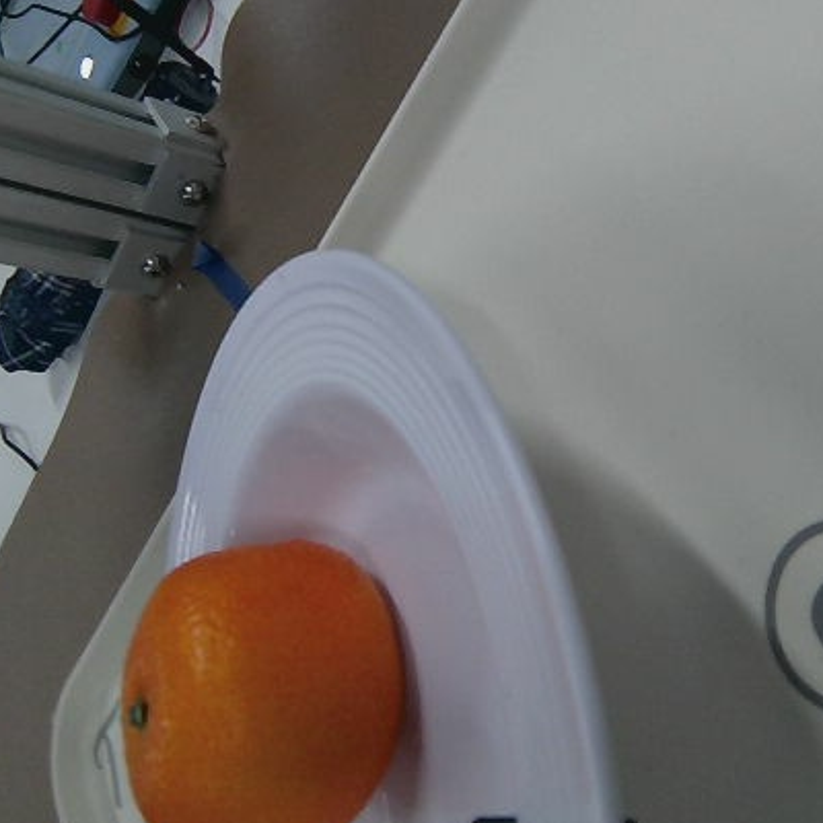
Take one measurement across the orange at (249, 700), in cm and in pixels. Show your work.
True span ~ 6.0 cm
Edge pixels: (121, 714), (407, 684)
Span in the image = sqrt((407 - 121)**2 + (714 - 684)**2) = 288 px
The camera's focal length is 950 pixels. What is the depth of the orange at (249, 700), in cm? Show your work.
Distance = focal length * true span / span in the image = 950 * 6.0 / 288 = 19.8 cm
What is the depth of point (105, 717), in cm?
35.3
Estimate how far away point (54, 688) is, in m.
0.389
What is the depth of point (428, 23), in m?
0.279
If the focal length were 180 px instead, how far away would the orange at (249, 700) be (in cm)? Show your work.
Distance = focal length * true span / span in the image = 180 * 6.0 / 288 = 3.8 cm
